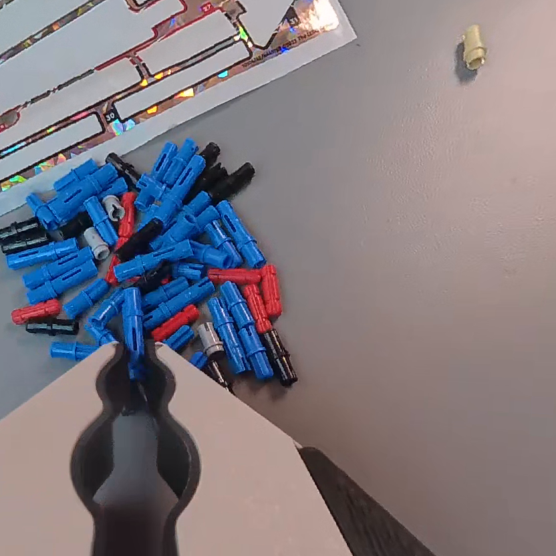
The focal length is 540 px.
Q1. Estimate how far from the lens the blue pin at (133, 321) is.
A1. 15.1 cm.

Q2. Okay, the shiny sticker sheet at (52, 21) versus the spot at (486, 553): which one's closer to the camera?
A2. The spot at (486, 553).

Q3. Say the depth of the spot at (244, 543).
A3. 7.2 cm.

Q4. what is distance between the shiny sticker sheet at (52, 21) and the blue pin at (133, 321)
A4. 12.7 cm.

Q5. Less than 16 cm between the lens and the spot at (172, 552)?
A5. Yes.

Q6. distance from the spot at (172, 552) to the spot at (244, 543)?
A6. 1.1 cm.

